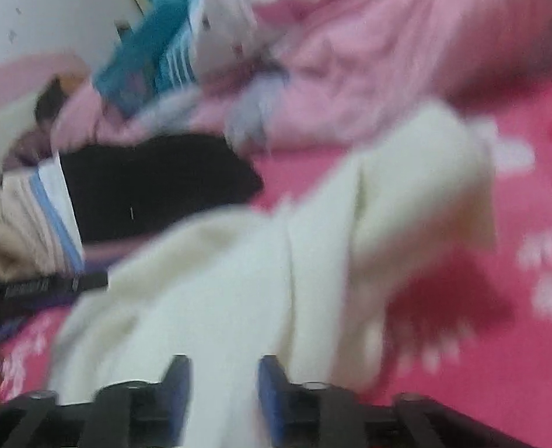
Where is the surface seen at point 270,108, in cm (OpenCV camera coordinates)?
(-0.7, -20.8, 76.5)

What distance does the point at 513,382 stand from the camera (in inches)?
8.07

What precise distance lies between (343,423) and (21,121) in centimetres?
169.8

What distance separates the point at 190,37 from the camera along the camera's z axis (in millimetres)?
848

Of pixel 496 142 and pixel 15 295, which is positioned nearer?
pixel 15 295

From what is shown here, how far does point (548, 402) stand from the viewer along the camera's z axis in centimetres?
18.3

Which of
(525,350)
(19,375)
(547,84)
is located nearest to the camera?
(525,350)

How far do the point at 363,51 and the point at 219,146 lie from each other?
290 millimetres

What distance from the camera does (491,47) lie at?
19.15 inches

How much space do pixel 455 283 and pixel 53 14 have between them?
7.138 feet

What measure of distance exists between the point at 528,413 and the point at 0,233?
0.698 m

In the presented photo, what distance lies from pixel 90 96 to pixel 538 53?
41.50 inches

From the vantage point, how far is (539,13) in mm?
463

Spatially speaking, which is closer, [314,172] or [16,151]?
[314,172]

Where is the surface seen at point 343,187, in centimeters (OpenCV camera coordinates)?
(4.2, -2.3, 26.6)

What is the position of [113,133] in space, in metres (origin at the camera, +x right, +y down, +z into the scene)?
(-0.429, -0.253, 1.093)

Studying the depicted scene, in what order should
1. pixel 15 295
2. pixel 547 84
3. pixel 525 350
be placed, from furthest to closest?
pixel 547 84 > pixel 15 295 > pixel 525 350

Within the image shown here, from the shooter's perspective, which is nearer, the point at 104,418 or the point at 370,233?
the point at 104,418

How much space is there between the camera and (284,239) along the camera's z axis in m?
0.270

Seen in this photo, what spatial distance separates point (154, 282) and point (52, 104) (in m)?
1.279

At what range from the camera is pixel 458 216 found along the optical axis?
238mm

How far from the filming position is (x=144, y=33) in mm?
889

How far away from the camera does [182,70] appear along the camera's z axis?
907mm
